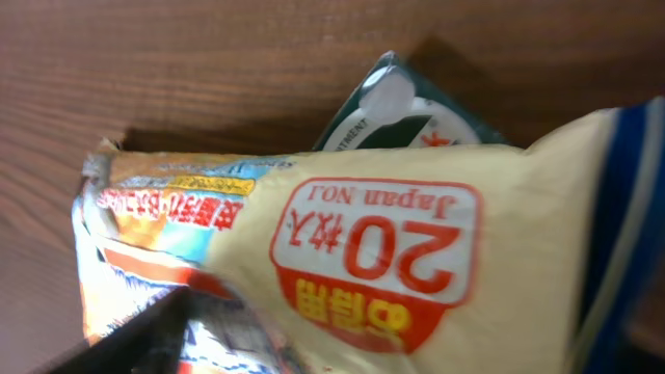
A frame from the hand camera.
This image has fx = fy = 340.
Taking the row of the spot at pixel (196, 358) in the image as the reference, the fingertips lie above it.
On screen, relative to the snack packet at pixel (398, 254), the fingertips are lower.
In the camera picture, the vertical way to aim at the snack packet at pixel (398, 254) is up.
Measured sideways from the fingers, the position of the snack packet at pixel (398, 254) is 12 mm right.
